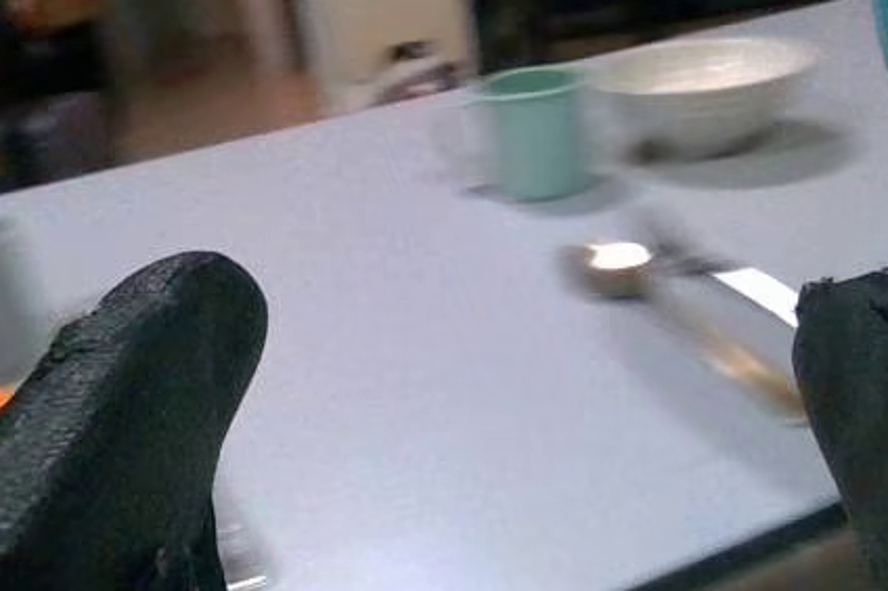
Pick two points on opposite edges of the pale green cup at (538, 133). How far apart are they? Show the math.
True size ≈ 7.1 cm
Edge pixels: (487, 138), (585, 129)
Size in the image = √((585 - 487)² + (138 - 129)²) = 98 px
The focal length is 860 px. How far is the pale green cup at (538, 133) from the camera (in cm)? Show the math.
Depth = focal length × true size / size in the image = 860 × 7.1 / 98 = 62.3 cm
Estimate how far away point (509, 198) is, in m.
0.636
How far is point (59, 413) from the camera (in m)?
0.065
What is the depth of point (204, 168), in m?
0.820
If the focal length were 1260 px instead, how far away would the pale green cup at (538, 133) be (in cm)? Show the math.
Depth = focal length × true size / size in the image = 1260 × 7.1 / 98 = 91.3 cm
